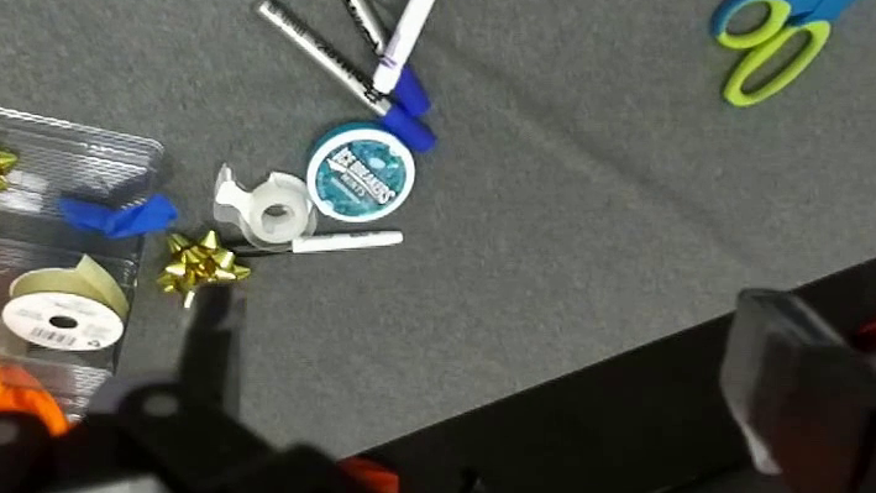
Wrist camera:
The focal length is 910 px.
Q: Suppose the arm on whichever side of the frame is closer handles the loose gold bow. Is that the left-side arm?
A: Yes
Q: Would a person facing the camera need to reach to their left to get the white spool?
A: No
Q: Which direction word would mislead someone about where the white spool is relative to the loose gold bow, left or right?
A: Right
